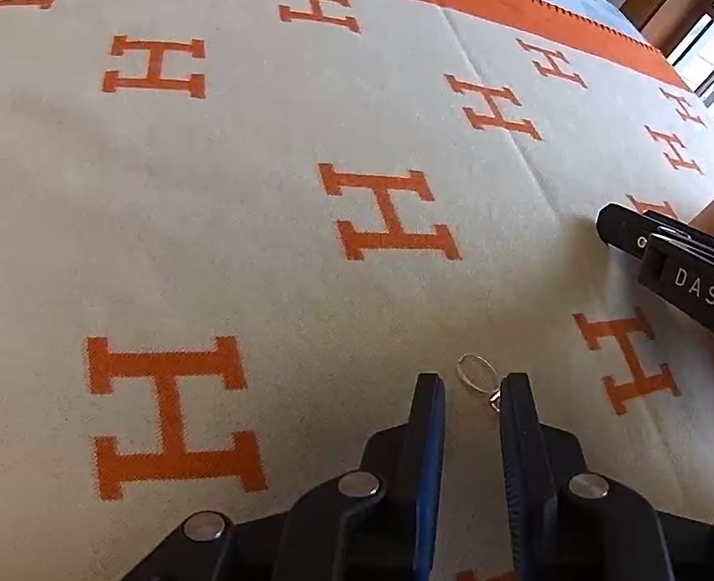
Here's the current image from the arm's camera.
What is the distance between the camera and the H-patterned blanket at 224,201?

16.7cm

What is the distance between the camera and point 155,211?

15.6cm

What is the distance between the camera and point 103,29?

19.2cm

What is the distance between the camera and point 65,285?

13.4cm

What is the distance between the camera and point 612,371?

17.8cm

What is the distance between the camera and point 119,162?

16.1cm

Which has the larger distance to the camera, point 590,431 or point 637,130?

Point 637,130

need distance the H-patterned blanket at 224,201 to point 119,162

4.3cm

